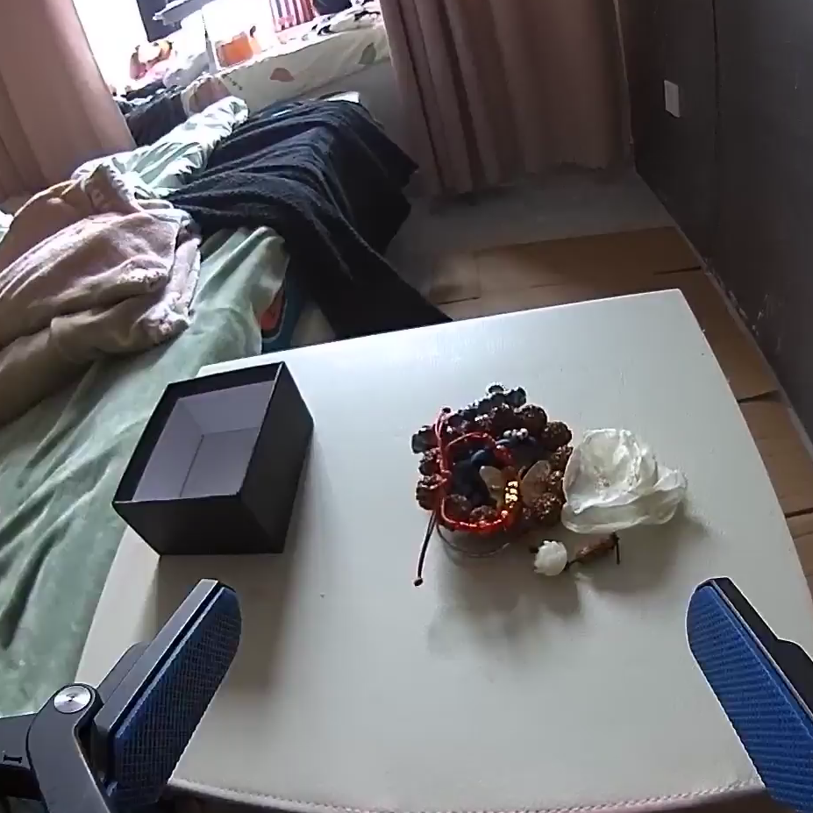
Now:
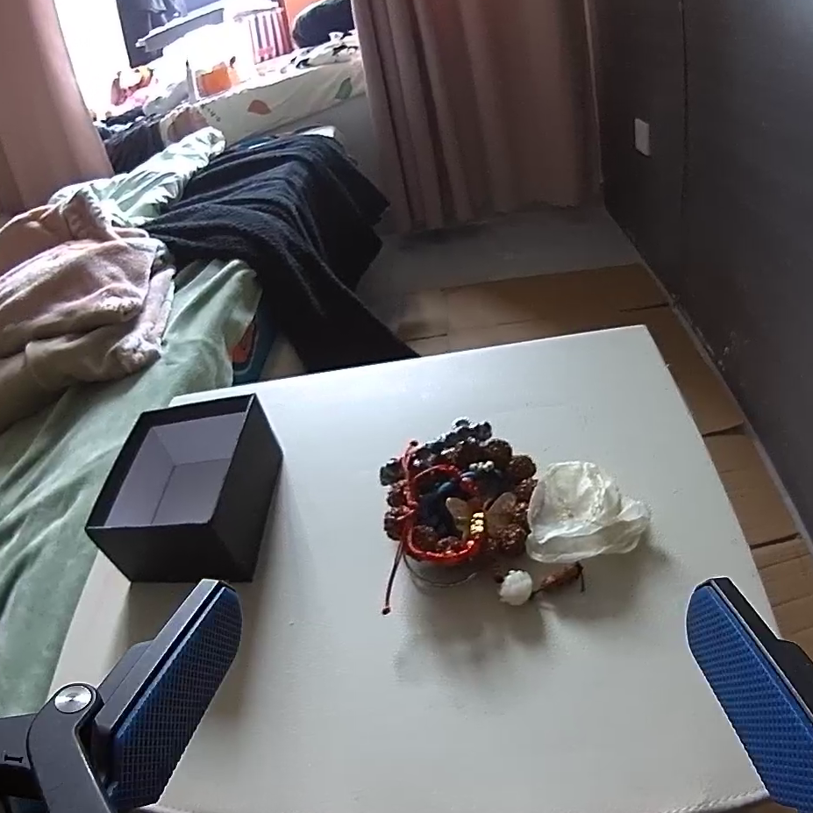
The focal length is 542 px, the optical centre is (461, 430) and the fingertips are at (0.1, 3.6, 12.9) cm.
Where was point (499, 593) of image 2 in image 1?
[533, 564]
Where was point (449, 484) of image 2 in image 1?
[483, 452]
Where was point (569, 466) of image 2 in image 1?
[605, 433]
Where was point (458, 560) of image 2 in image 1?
[492, 530]
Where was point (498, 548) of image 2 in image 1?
[533, 518]
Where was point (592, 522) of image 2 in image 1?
[628, 492]
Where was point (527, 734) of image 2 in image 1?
[560, 710]
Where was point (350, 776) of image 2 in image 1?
[380, 751]
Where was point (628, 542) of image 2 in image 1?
[665, 512]
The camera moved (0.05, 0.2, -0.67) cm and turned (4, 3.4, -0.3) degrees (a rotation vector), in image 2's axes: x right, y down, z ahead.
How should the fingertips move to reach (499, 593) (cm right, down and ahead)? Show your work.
Same point in image 1: (533, 564)
Lens distortion: too large to triangulate
Depth ≈ 26.6 cm
Right of the camera ≈ 1.9 cm
Down from the camera ≈ 8.3 cm
From the fingertips = (right, down, depth) − fingertips = (1.9, 8.3, 26.6) − (0.1, 3.6, 12.9) = (1.8, 4.7, 13.7) cm
Between the fingers? no
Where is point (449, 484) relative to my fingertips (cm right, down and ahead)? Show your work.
Same point in image 1: (483, 452)
Lens distortion: small
Corrected for the turn = (483, 452) rotated by (-4, -3.4, 0.3) degrees = (451, 490)
Parallax in y = 490 − 484 = 6 px, too small to triangulate
Depth ≈ 30.2 cm
Right of the camera = (x − centre x) × depth ÷ focal length = (449 − 461) × 30.2 ÷ 542 = -0.7 cm
Down from the camera = (y − centre y) × depth ÷ focal length = (484 − 430) × 30.2 ÷ 542 = 3.0 cm
From the fingertips = (right, down, depth) − fingertips = (-0.7, 3.0, 30.2) − (0.1, 3.6, 12.9) = (-0.8, -0.6, 17.3) cm
Between the fingers? no
